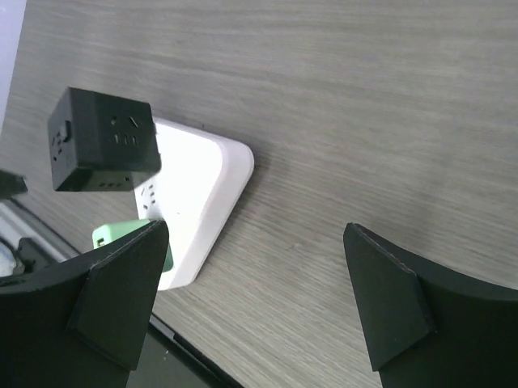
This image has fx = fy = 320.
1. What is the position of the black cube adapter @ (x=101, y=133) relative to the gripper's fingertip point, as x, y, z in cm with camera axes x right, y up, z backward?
(-10.5, 5.9, -6.5)
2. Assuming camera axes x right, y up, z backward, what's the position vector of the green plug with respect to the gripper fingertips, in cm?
(-9.8, -0.9, -5.8)
